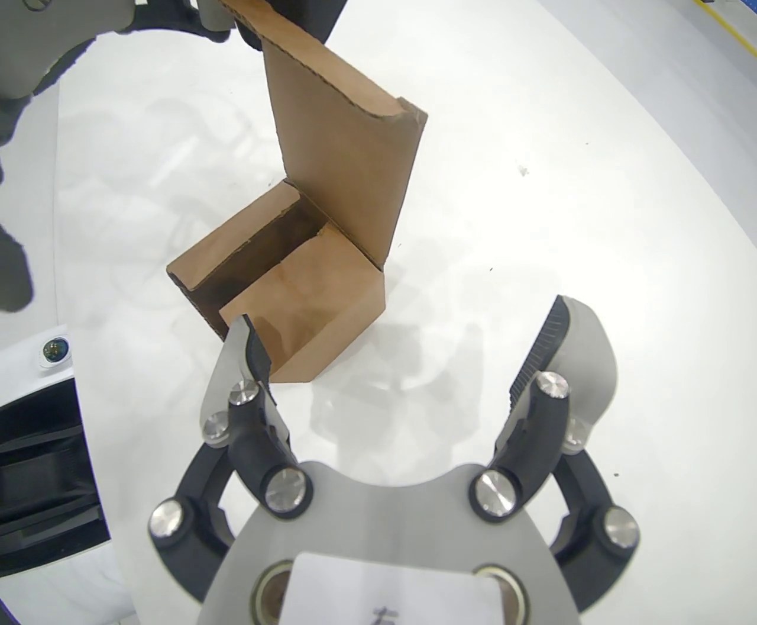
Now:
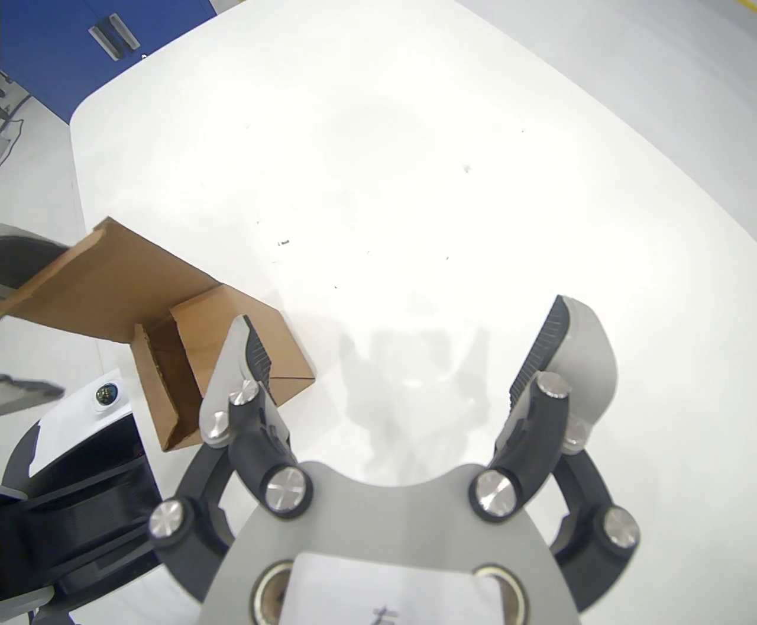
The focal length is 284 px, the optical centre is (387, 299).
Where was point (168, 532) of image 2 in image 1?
on the gripper
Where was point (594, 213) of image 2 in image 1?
[650, 248]
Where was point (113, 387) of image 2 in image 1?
[64, 343]
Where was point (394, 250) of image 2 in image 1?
[429, 248]
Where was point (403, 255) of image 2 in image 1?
[439, 256]
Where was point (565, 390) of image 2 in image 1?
on the gripper
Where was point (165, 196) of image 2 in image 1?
[158, 131]
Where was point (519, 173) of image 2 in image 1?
[578, 189]
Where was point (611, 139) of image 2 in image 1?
[673, 173]
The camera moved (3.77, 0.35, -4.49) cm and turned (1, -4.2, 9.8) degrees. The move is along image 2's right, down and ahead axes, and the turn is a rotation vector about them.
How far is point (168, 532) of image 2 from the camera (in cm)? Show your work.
Same point in image 1: it moves with the camera, so can't triangulate
Estimated depth ≈ 5.6 cm
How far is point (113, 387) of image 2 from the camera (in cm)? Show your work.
Same point in image 1: (64, 343)
Lens distortion: too large to triangulate
Estimated depth ≈ 58.6 cm
